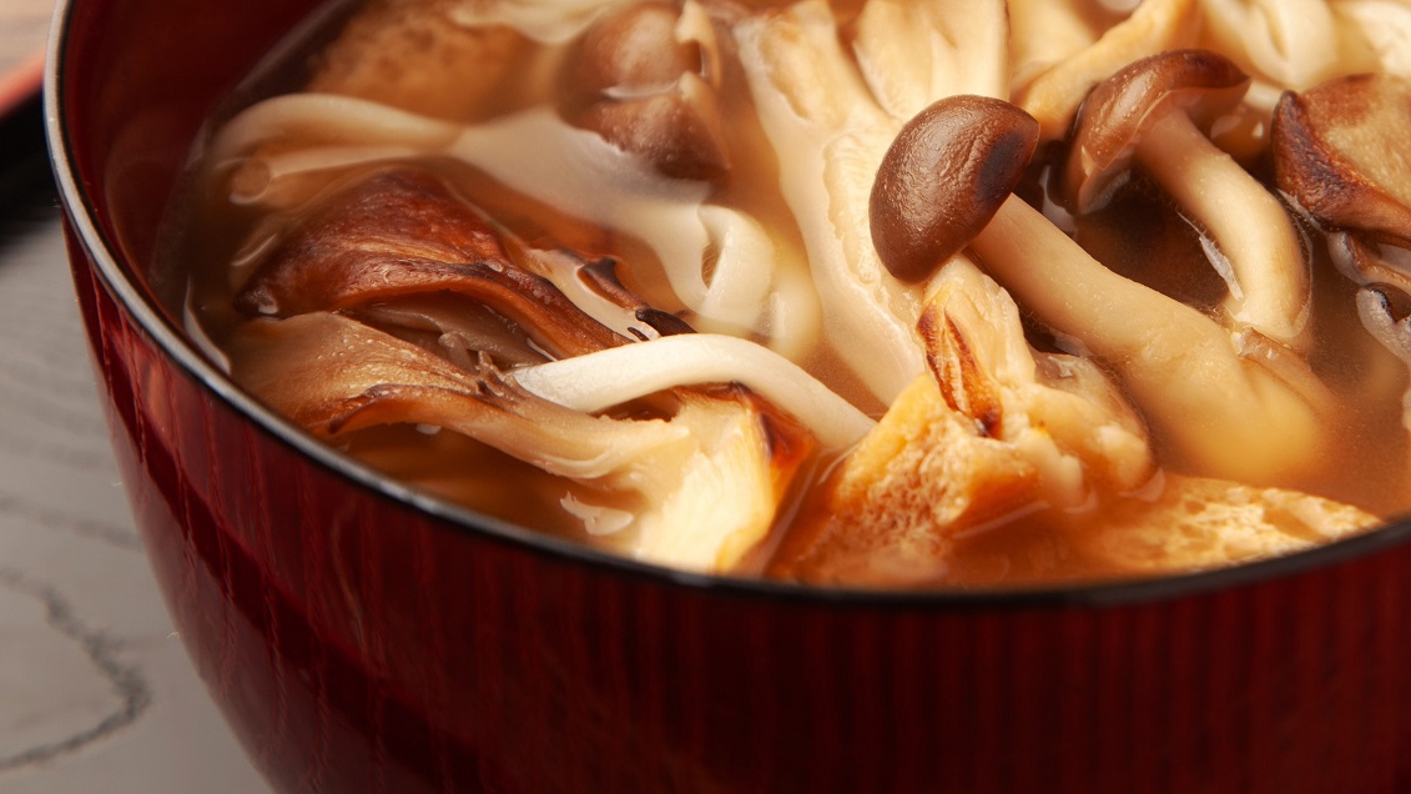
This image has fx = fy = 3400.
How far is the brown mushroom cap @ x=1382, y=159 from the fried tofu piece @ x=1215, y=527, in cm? 4.6
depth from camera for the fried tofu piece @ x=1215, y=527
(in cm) 23.5
